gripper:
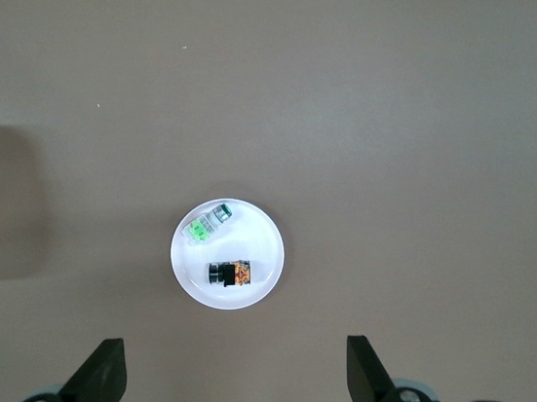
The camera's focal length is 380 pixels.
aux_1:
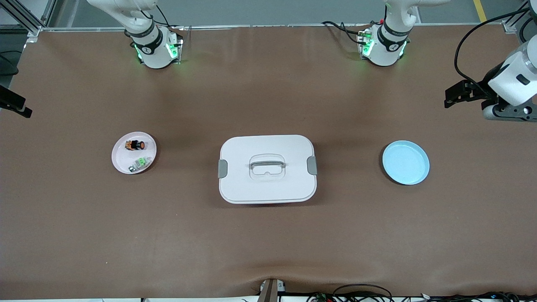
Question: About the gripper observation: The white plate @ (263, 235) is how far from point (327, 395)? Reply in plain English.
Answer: Roughly 0.307 metres in a straight line.

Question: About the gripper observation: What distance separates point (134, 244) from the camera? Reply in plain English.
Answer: Approximately 0.623 metres.

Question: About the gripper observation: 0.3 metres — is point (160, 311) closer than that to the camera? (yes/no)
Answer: No.

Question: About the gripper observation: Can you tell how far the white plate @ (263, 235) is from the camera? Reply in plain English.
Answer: Somewhere near 0.620 metres.

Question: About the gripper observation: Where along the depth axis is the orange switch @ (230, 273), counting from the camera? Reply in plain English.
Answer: It's 0.599 metres away.

